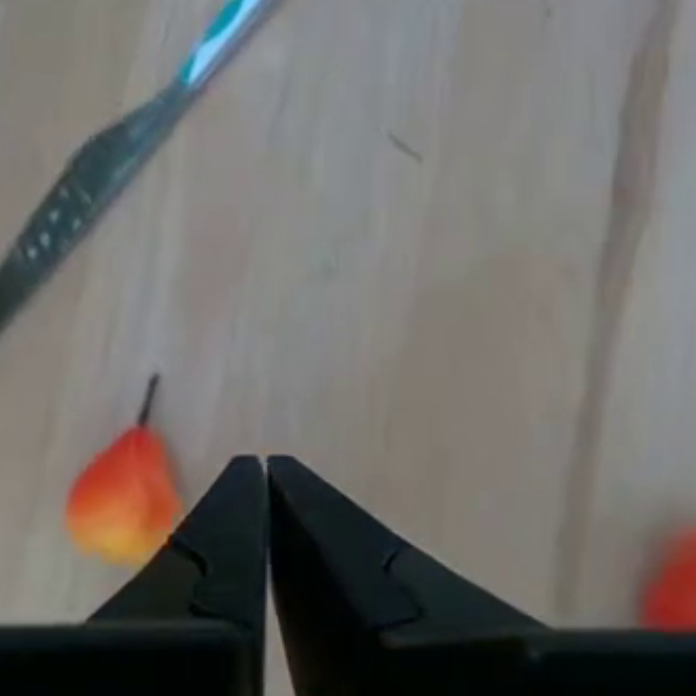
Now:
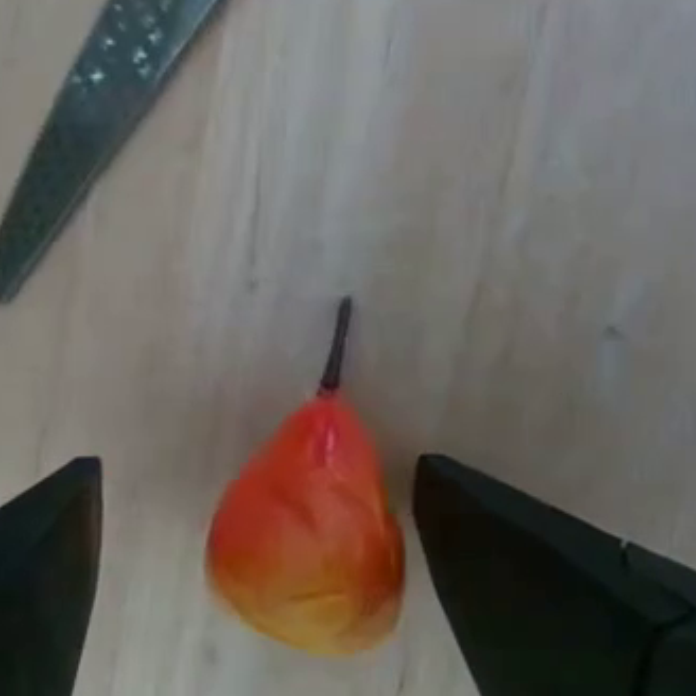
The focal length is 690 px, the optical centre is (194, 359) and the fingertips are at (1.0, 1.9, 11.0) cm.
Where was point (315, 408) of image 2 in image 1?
[132, 430]
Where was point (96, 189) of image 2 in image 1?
[20, 315]
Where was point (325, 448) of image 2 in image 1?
[134, 451]
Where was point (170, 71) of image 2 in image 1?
[66, 251]
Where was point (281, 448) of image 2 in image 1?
[111, 453]
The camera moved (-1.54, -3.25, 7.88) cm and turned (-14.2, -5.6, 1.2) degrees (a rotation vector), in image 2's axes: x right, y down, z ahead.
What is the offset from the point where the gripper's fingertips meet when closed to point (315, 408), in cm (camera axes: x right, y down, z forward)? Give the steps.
Same point in image 1: (132, 430)
Lens distortion: small
Without the rotation = (132, 430) rotated by (14.2, 5.6, -1.2) degrees = (199, 259)
Parallax in y = 259 - 408 = -149 px
Pixels from centre = 259 - 359 = -100 px
Depth = (focal length * move down - pixels from centre * move ahead) / parallax = (690 * (-3.25) - (-100) * 7.88) / (-149) = (-2242.5 - (-788)) / (-149) = -1454.5 / (-149) = 9.8 cm
Right of the camera = (x - centre x) * depth / focal length = (315 - 194) * 9.8 / 690 = 1.7 cm
Down from the camera = (y - centre y) * depth / focal length = (408 - 359) * 9.8 / 690 = 0.7 cm
From the fingertips = (right, down, depth) - fingertips = (1.7, 0.7, 9.8) - (1.0, 1.9, 11.0) = (0.7, -1.2, -1.2) cm
Between the fingers? maybe
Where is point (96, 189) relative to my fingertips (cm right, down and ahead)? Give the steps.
Same point in image 1: (20, 315)
Lens distortion: small
Without the rotation = (20, 315) rotated by (14.2, 5.6, -1.2) degrees = (81, 143)
Parallax in y = 143 - 189 = -46 px
Pixels from centre = 143 - 359 = -216 px
Depth = (focal length * move down - pixels from centre * move ahead) / parallax = (690 * (-3.25) - (-216) * 7.88) / (-46) = (-2242.5 - (-1702.08)) / (-46) = -540.42 / (-46) = 11.7 cm
Right of the camera = (x - centre x) * depth / focal length = (96 - 194) * 11.7 / 690 = -1.7 cm
Down from the camera = (y - centre y) * depth / focal length = (189 - 359) * 11.7 / 690 = -2.9 cm
From the fingertips = (right, down, depth) - fingertips = (-1.7, -2.9, 11.7) - (1.0, 1.9, 11.0) = (-2.7, -4.8, 0.7) cm
Between the fingers? no
